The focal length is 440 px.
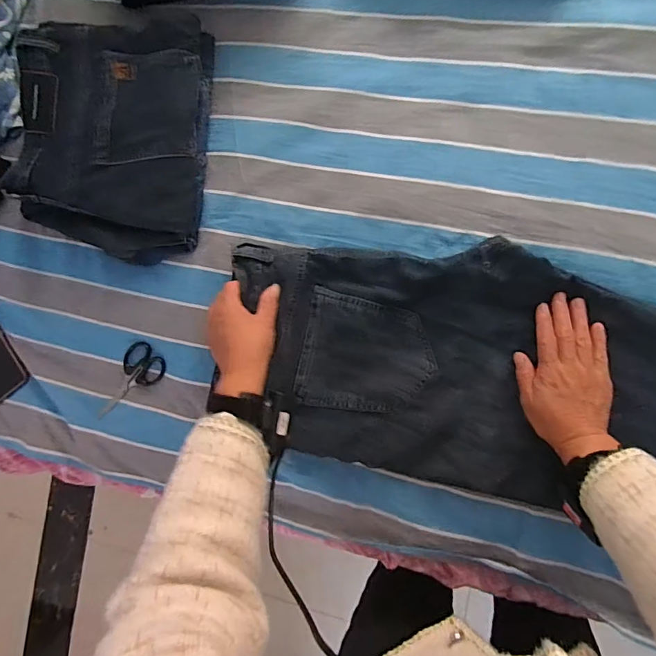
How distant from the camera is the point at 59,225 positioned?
61.1 centimetres

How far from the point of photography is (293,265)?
554 mm

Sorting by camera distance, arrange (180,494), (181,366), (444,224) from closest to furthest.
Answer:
(180,494)
(444,224)
(181,366)

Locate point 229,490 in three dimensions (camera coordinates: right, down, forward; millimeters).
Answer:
(-90, 148, 410)

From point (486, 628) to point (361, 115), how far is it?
816 millimetres

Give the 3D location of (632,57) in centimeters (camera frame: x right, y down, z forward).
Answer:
(37.0, -33.0, 53.3)

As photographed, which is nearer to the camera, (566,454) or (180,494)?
(180,494)

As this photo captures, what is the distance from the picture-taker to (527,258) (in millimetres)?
517

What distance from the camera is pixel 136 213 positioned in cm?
57.5

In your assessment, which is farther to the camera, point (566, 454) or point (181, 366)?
point (181, 366)

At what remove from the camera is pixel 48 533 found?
57.33 inches

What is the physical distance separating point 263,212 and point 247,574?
42.0cm

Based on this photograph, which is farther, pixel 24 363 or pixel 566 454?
pixel 24 363

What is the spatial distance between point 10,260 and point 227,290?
0.408m

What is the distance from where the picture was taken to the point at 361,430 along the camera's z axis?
56.2 centimetres

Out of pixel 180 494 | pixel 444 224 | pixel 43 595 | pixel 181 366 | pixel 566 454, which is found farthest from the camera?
pixel 43 595

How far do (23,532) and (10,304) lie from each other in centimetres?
181.7

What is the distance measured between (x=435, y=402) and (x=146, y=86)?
56.1 cm

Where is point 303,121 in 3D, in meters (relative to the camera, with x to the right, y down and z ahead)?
(-0.032, -0.278, 0.583)

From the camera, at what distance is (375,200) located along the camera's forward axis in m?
0.568

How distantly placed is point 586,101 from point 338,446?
0.519 metres

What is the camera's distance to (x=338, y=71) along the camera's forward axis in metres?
0.575

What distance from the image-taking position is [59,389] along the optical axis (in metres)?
0.647
